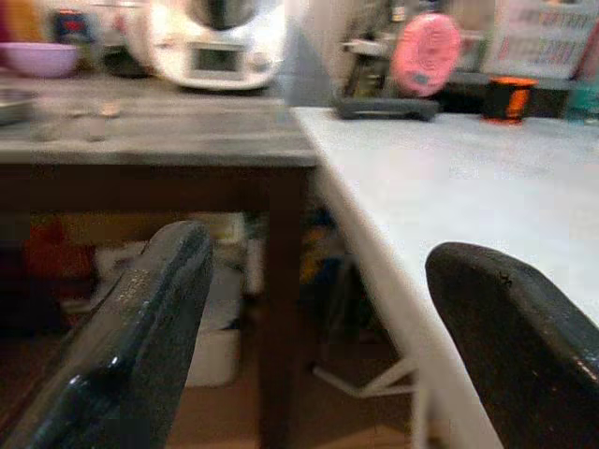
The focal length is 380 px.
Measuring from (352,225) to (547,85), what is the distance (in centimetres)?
76.1

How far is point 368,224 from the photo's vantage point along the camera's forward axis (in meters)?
0.32

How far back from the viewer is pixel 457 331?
0.09 metres

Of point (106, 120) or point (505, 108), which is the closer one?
point (106, 120)

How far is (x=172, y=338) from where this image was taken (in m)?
0.07

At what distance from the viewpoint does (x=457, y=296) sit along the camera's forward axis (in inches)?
3.60

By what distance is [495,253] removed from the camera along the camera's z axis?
0.281 feet

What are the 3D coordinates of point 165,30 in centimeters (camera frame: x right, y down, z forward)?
(-29.3, -40.7, 79.4)

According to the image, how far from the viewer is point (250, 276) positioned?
1029mm

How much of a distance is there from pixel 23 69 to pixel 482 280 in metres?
1.05

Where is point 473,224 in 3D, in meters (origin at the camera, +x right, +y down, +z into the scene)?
(0.148, 0.001, 0.332)

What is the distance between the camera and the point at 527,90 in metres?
0.75

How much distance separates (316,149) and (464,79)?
0.50 metres

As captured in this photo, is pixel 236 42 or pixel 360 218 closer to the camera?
pixel 360 218

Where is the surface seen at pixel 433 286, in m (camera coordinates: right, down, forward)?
(0.035, 0.017, 0.104)

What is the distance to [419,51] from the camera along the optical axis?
739mm

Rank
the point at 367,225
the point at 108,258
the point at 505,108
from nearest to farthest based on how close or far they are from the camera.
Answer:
the point at 367,225
the point at 505,108
the point at 108,258

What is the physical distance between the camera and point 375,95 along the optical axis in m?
0.84

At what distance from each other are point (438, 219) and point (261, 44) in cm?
64.2

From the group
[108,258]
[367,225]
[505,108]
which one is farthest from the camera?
[108,258]

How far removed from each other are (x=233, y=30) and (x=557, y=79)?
729 mm

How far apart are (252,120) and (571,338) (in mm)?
603
